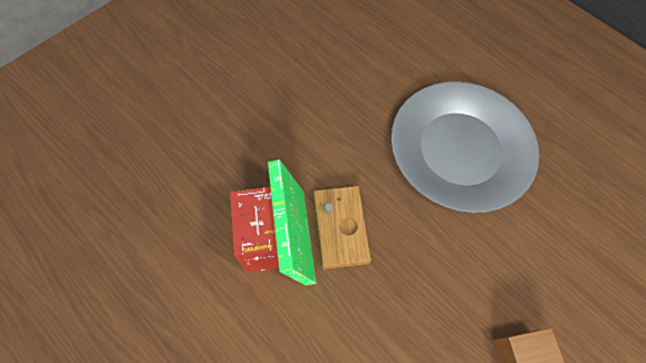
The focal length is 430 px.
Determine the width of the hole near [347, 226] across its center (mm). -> 20 mm.
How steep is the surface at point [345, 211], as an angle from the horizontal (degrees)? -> 0 deg.
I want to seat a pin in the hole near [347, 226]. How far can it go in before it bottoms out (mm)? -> 6 mm.
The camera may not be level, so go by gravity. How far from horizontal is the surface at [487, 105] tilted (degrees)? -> 19 deg.
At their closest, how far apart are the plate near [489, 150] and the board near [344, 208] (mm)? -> 52 mm.
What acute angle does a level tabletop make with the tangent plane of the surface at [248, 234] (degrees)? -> 0 deg.
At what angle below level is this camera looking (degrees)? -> 67 deg.
